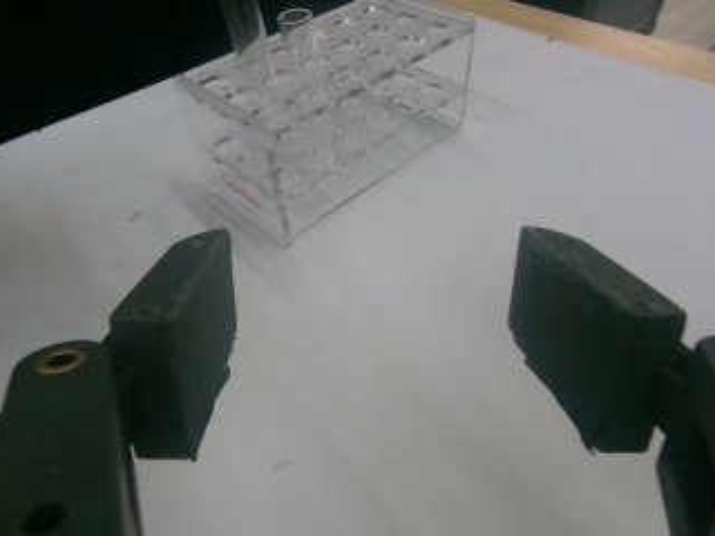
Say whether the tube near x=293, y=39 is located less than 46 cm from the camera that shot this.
yes
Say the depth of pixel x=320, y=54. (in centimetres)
26.7 cm
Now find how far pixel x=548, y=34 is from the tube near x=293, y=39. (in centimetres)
35.0 cm
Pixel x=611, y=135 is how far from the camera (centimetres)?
31.8 cm
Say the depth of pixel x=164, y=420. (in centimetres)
7.3 cm
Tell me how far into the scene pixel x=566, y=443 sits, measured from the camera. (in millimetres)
185 mm
